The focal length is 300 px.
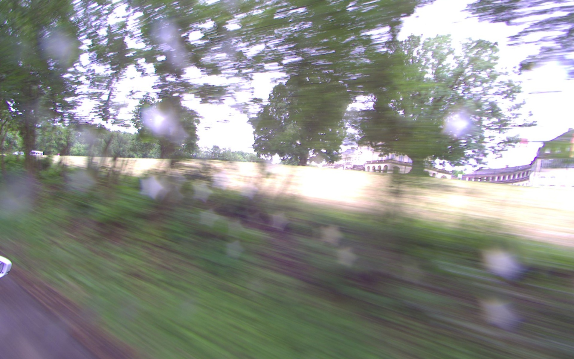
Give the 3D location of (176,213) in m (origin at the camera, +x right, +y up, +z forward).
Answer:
(-2.43, -0.53, 6.40)

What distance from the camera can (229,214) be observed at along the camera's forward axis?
24.4 ft

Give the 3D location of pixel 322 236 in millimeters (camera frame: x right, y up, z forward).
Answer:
(673, -918, 5800)

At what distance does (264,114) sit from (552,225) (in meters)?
9.99

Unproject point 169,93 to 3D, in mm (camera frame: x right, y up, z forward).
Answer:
(-2234, 1704, 5534)

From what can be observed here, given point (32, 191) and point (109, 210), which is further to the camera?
point (32, 191)

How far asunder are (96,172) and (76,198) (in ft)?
15.7

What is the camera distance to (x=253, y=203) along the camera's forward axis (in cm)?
769

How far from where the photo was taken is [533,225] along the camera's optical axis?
9.35 metres

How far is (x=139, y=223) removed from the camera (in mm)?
6063

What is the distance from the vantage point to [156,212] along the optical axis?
6502 mm

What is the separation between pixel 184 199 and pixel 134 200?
3.71 ft

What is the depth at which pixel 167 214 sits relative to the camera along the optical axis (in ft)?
18.7

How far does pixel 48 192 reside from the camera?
964 cm

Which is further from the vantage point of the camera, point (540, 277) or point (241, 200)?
point (241, 200)

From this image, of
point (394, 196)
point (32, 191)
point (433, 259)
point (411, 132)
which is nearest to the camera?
point (394, 196)

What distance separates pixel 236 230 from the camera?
542cm

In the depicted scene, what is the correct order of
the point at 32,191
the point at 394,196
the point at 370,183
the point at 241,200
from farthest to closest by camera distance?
the point at 370,183 → the point at 32,191 → the point at 241,200 → the point at 394,196

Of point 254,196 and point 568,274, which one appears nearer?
point 568,274

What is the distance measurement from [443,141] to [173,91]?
4.97 meters

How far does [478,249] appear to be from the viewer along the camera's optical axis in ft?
16.1

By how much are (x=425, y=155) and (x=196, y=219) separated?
4699mm

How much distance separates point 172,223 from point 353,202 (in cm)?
681
